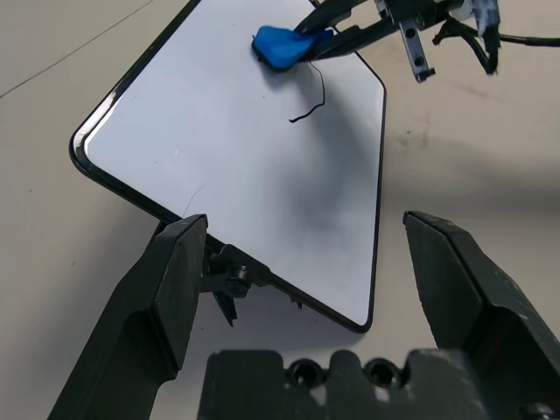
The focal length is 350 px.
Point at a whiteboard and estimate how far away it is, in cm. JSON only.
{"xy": [199, 136], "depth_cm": 19.4}
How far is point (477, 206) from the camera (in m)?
0.31
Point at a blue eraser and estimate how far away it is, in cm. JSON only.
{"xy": [278, 47], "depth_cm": 26.0}
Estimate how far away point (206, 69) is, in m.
0.22
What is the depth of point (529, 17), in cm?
54.9
